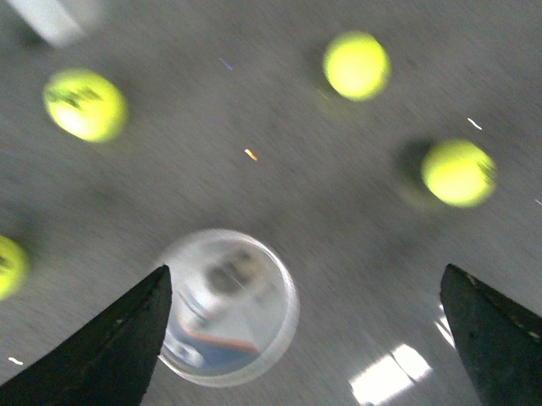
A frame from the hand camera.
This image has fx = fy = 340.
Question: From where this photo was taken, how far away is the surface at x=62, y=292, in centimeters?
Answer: Depth: 35.9 cm.

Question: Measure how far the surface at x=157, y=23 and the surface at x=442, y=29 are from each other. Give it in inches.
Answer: About 14.6 in apart.

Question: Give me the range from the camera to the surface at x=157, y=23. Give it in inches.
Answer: 16.4 in from the camera.

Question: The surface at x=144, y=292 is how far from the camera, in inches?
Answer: Roughly 3.3 in from the viewpoint.

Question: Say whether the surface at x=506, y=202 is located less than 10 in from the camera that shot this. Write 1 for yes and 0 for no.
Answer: 0

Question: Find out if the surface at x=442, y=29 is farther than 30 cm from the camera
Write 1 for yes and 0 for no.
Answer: 1

